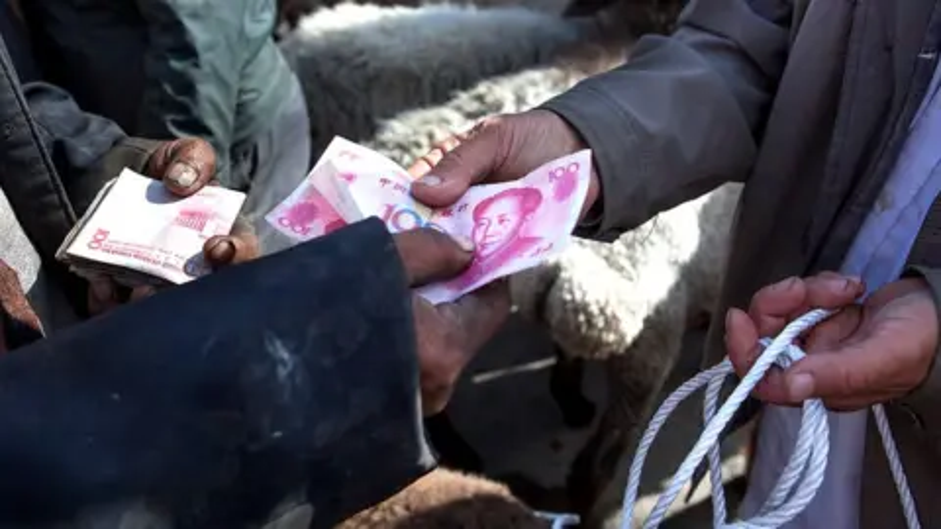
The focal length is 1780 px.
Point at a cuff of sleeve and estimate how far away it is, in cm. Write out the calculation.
Position in the image: (110, 169)
Edges: (71, 200), (155, 140)
Size in the image = √((155 − 71)² + (200 − 140)²) = 103 px
Physical size ≈ 9.0 cm
Depth = focal length × physical size ÷ size in the image = 1780 × 9.0 ÷ 103 = 155.5 cm
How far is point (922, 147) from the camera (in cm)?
132.3
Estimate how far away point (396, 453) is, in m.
1.15
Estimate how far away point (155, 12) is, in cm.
182.7
